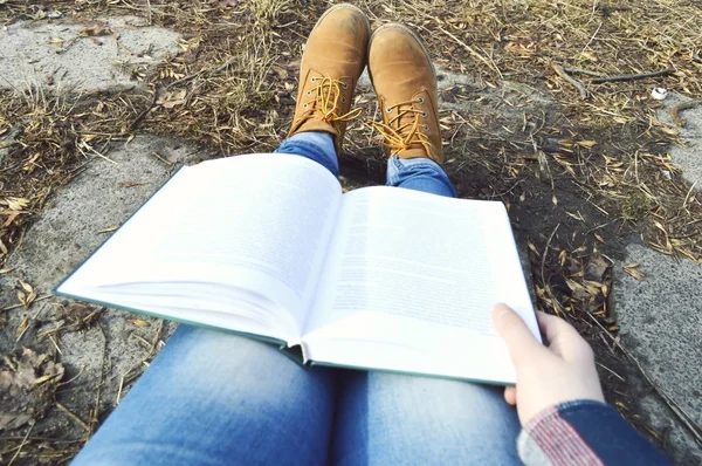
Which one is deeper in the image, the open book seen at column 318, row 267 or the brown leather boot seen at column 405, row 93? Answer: the brown leather boot
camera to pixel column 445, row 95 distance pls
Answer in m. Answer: 1.069 meters
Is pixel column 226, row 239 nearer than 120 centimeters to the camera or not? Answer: yes
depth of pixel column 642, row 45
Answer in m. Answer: 1.196 meters
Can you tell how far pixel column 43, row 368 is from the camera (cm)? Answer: 66.8 centimeters
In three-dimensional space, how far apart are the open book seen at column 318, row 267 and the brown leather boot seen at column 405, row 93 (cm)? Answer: 41.9 centimeters
